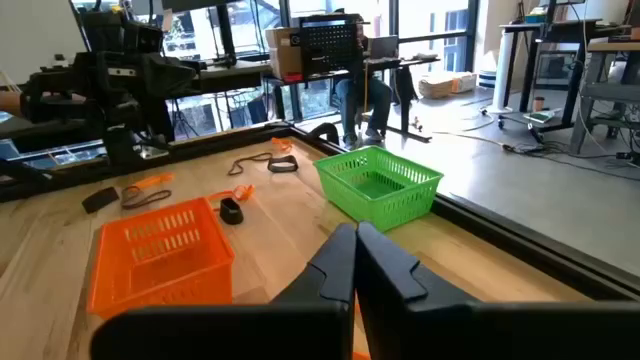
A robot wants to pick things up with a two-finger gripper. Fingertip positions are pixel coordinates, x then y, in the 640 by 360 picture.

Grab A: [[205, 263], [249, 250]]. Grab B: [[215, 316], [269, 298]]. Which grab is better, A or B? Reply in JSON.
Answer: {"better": "A", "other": "misses"}

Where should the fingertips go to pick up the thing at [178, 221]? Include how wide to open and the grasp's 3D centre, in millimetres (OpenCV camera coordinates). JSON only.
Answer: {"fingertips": [[88, 286], [137, 273]], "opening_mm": 43, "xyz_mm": [-206, 96, 312]}

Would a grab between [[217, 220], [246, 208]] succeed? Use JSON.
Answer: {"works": true}

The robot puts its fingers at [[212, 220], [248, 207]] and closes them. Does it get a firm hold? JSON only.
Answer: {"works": true}

